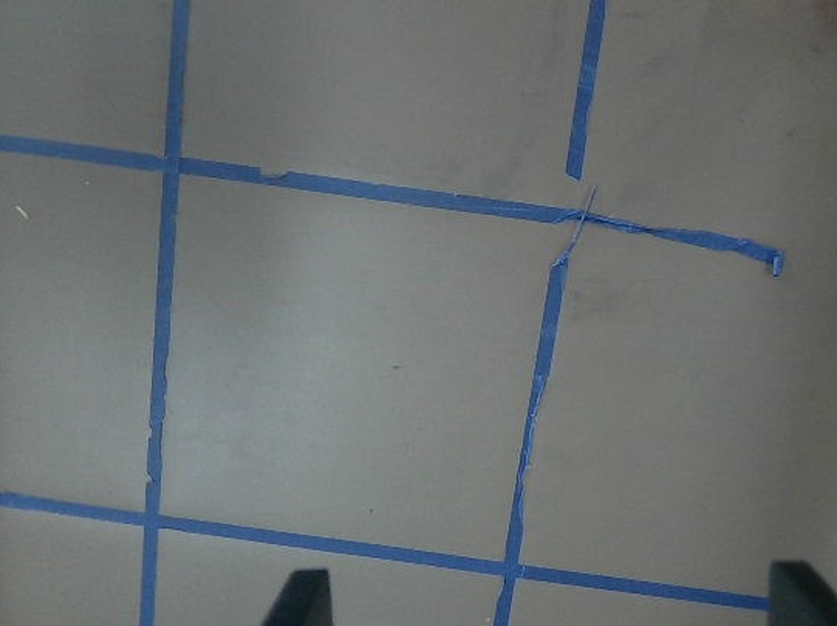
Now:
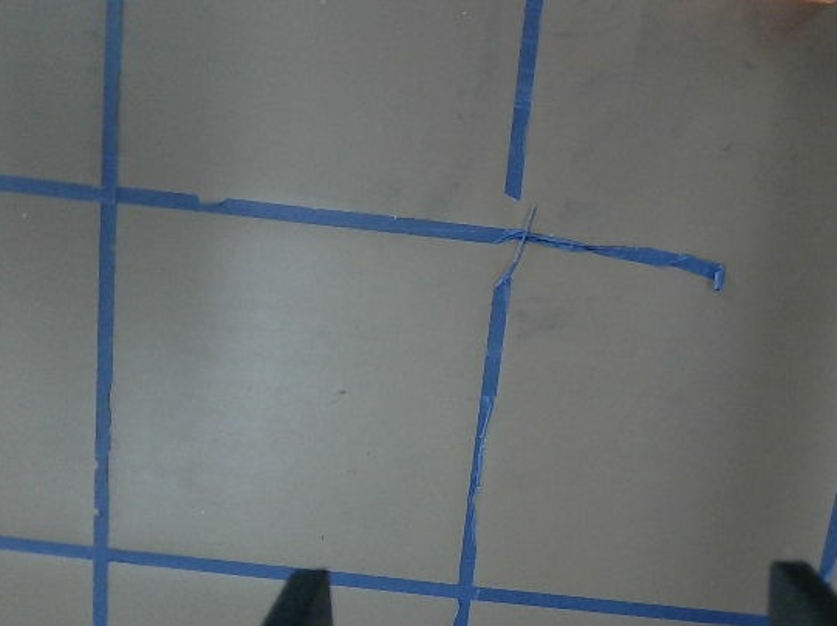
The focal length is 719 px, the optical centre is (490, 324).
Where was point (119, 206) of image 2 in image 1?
[182, 176]
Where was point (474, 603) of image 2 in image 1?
[518, 581]
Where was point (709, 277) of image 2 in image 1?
[767, 262]
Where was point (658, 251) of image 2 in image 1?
[717, 235]
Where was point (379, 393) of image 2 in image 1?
[432, 369]
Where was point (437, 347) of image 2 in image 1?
[491, 325]
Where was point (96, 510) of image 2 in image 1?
[149, 477]
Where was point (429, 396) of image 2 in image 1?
[481, 374]
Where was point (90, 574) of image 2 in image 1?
[140, 540]
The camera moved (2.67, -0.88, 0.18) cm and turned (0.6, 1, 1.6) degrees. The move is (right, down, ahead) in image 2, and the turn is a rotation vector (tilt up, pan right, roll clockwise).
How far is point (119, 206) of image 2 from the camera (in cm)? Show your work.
Same point in image 1: (182, 176)
Lens distortion: small
Without the rotation = (182, 176) rotated by (-0.6, -1, -1.6) degrees = (164, 192)
Parallax in x = 164 - 119 = 45 px
Pixels from centre = 164 - 490 = -326 px
Depth = (focal length * move right - pixels from centre * move ahead) / parallax = (719 * 2.67 - (-326) * 0.18) / 45 = (1919.73 - (-58.68)) / 45 = 1978.41 / 45 = 44.0 cm
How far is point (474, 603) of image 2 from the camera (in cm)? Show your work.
Same point in image 1: (518, 581)
Lens distortion: small
Without the rotation = (518, 581) rotated by (-0.6, -1, -1.6) degrees = (513, 589)
Parallax in x = 513 - 474 = 39 px
Pixels from centre = 513 - 490 = 23 px
Depth = (focal length * move right - pixels from centre * move ahead) / parallax = (719 * 2.67 - 23 * 0.18) / 39 = (1919.73 - 4.14) / 39 = 1915.59 / 39 = 49.1 cm
